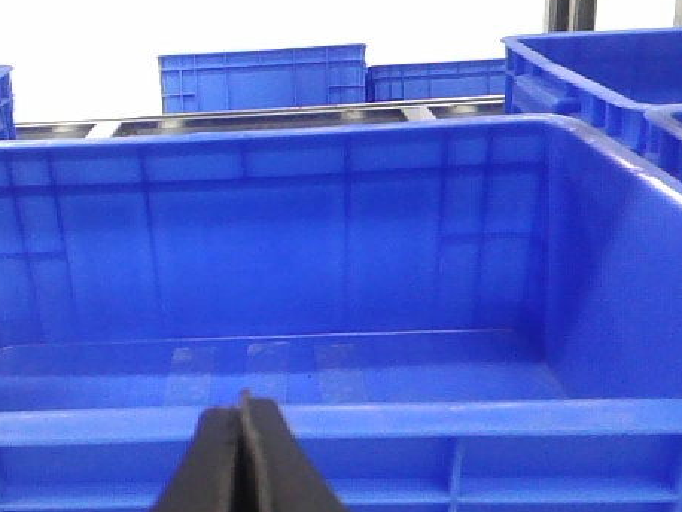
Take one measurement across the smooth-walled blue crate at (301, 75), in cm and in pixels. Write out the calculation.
Physical size ≈ 39.7 cm
Opposite edges: (160, 85), (366, 73)
Size in pixels = √((366 − 160)² + (85 − 73)²) = 206 px
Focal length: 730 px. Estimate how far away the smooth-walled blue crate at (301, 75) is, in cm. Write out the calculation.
Depth = focal length × physical size ÷ size in pixels = 730 × 39.7 ÷ 206 = 140.7 cm
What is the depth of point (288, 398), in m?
0.47
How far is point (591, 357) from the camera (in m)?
0.42
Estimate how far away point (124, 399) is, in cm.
48.4
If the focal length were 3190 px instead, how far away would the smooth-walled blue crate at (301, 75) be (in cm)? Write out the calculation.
Depth = focal length × physical size ÷ size in pixels = 3190 × 39.7 ÷ 206 = 614.8 cm
